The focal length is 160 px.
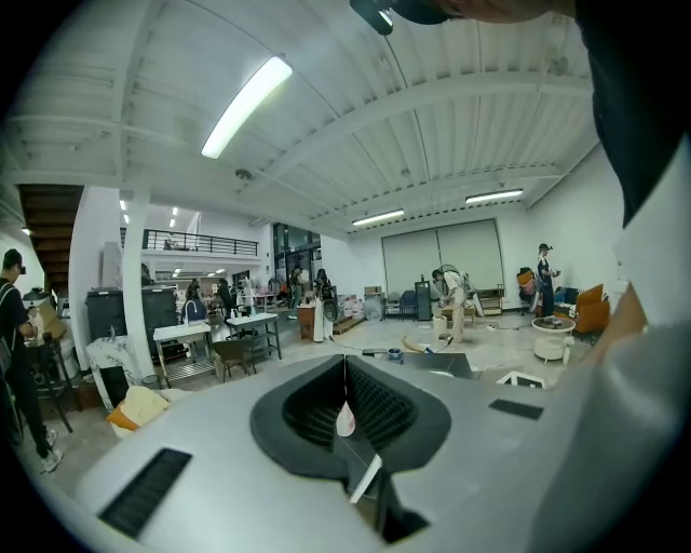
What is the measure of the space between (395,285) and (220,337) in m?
4.782

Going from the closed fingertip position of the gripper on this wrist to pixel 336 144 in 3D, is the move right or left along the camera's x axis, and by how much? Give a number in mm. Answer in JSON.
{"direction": "left", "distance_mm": 114}

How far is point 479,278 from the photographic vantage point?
12.513 feet

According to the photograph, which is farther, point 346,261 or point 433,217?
point 346,261

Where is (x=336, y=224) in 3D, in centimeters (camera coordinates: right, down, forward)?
(-23.5, -143.5, 435.8)

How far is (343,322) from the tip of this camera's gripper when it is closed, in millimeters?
4312

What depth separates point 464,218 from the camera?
3810mm

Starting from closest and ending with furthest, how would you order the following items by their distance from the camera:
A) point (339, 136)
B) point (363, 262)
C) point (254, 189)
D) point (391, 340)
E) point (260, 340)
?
point (339, 136) → point (254, 189) → point (260, 340) → point (391, 340) → point (363, 262)

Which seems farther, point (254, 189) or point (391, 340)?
point (391, 340)

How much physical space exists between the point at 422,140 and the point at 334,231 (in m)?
3.292

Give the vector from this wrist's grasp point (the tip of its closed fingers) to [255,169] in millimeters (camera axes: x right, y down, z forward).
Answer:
(-1215, -1502, 1698)

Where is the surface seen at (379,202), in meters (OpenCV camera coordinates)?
(0.720, -1.538, 3.189)

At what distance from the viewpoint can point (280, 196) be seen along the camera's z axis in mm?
2761

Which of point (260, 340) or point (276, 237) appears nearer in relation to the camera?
point (260, 340)

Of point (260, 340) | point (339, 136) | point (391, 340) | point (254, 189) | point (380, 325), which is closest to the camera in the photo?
point (339, 136)

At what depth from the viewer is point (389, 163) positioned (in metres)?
2.120

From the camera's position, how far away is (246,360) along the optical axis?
5.584 feet

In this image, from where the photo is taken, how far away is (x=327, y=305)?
3325 mm

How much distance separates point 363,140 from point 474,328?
155.66 inches

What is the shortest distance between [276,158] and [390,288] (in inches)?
168.90

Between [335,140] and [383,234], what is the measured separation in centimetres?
359.9

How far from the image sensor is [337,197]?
3.088 metres

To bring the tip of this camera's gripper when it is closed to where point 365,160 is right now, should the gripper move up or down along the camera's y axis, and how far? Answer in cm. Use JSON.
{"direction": "up", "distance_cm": 171.4}

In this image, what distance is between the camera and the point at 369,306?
189.26 inches

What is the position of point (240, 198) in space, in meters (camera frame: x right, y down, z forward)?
(-1.828, -1.367, 2.411)

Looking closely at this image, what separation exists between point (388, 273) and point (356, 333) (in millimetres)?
2097

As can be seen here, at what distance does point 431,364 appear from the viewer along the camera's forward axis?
2.381 ft
